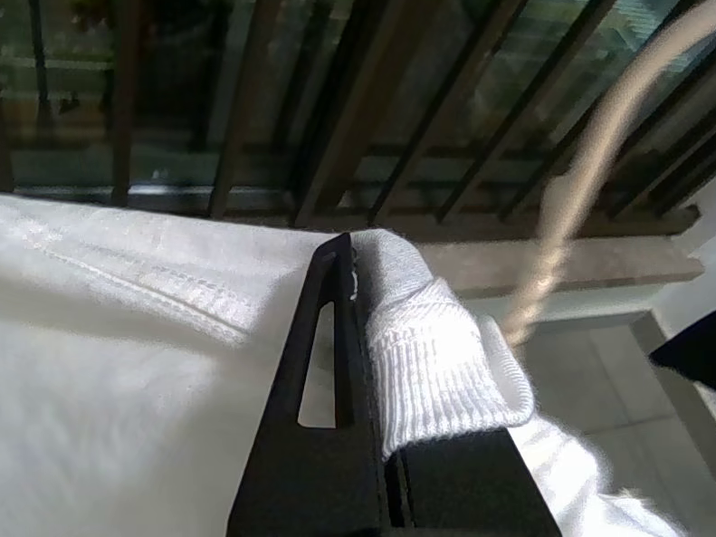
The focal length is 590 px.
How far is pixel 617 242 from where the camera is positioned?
4.187 ft

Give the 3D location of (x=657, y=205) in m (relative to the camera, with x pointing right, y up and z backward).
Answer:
(0.612, 0.130, -1.258)

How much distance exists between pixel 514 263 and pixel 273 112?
1.872 feet

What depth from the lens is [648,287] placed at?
4.599 ft

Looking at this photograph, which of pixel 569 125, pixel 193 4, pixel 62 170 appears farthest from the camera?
pixel 569 125

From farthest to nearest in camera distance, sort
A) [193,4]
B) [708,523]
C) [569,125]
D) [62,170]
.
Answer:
[708,523]
[569,125]
[62,170]
[193,4]

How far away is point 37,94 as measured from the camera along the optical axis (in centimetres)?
64.4

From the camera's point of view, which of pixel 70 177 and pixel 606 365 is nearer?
pixel 70 177

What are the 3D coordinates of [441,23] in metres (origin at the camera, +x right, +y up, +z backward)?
(0.098, 0.294, -0.719)

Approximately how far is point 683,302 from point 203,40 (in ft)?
4.055

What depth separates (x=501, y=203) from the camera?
109.6cm

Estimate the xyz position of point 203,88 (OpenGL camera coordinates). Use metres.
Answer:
(-0.190, 0.220, -0.707)

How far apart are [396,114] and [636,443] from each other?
1.002m

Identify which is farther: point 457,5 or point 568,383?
point 568,383

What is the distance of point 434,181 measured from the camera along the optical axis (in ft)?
3.174

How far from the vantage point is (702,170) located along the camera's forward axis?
1.152 m

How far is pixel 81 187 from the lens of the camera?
788 mm

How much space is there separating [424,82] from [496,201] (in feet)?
1.192

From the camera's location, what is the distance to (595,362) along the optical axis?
4.813 feet

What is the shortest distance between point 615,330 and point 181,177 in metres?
1.196

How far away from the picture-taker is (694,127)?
3.556 feet

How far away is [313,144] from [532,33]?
0.323 m

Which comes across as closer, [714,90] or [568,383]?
[714,90]
